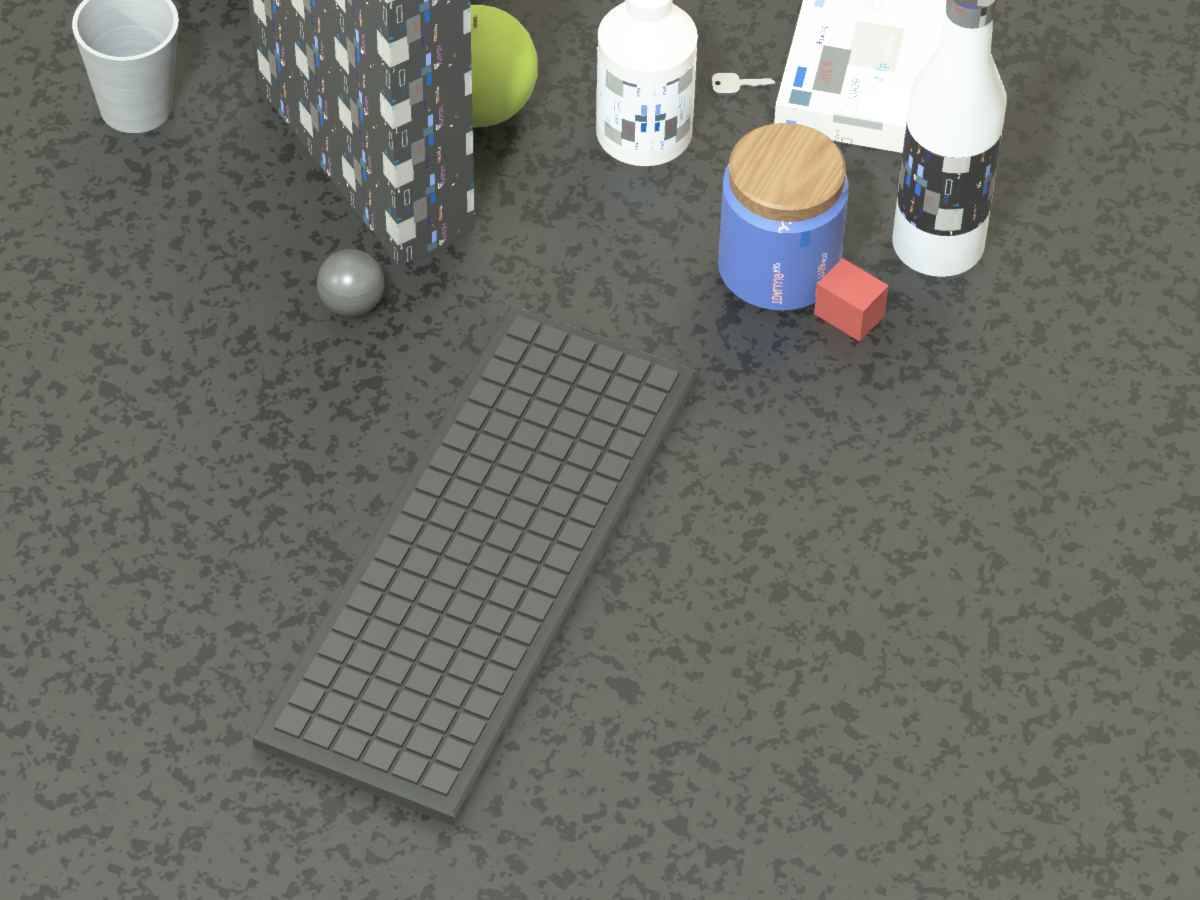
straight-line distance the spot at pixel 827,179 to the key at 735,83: 0.2 m.
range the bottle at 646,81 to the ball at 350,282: 0.2 m.
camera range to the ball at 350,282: 2.3 m.
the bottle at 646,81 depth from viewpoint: 2.4 m.
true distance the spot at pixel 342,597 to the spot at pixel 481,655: 0.1 m.
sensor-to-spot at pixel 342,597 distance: 2.2 m.
